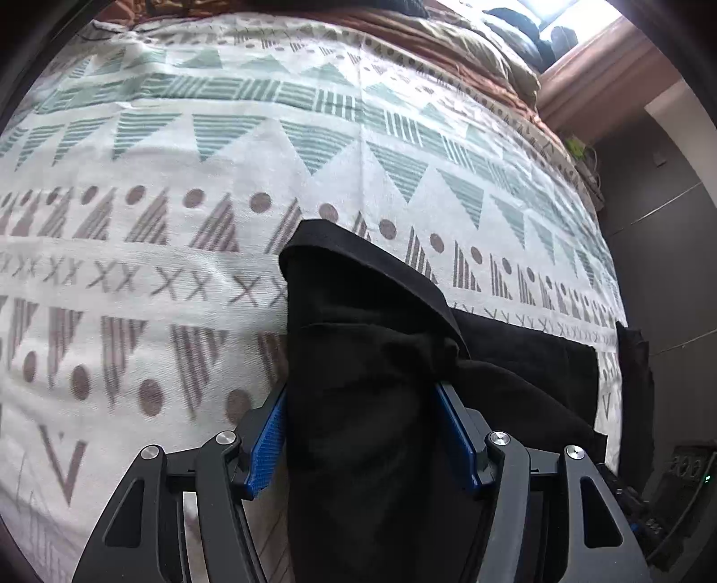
How far is the large black garment at (x=371, y=385) from the patterned bedspread at (x=179, y=224)? I need it in meters. Number only.
0.14
How far back from the lens is point (x=264, y=211)? I need it in meters. Number only.
0.15
Measured from the camera, is the large black garment at (x=371, y=385) farther than point (x=198, y=219)?
No.
